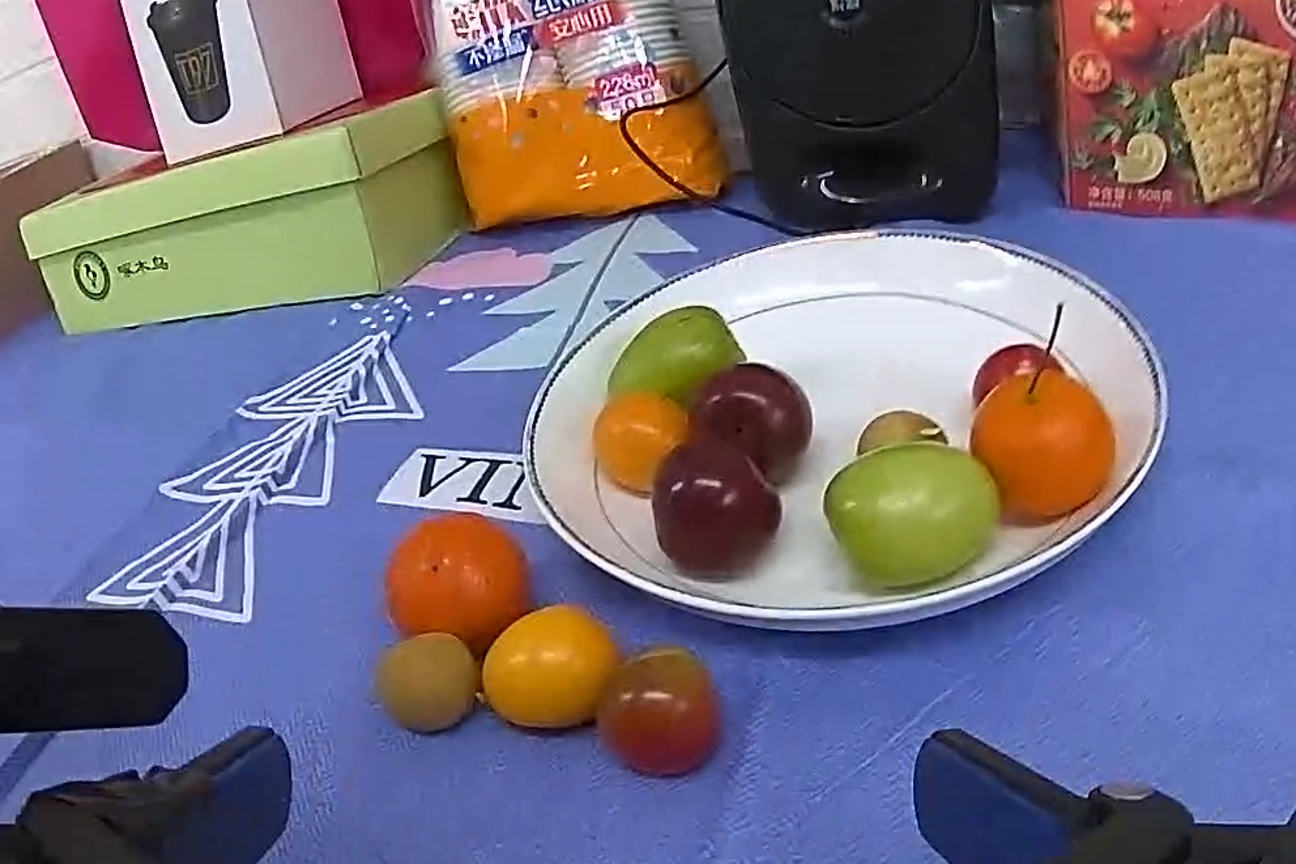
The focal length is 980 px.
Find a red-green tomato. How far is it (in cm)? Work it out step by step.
Location: (657, 710)
Edge pixels: (659, 647), (659, 777)
Span in pixels = 777 - 647 = 130 px
True span ≈ 3.0 cm
Depth = focal length * true span / span in pixels = 980 * 3.0 / 130 = 22.6 cm
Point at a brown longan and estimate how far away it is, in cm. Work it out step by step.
Location: (425, 680)
Edge pixels: (374, 682), (477, 682)
Span in pixels = 477 - 374 = 103 px
True span ≈ 2.7 cm
Depth = focal length * true span / span in pixels = 980 * 2.7 / 103 = 25.7 cm
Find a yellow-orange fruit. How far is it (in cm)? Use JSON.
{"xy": [548, 665], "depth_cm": 22.8}
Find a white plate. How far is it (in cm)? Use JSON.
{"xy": [869, 272], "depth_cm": 36.0}
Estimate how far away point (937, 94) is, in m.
0.383
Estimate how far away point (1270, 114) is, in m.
0.333
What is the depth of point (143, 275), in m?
0.531
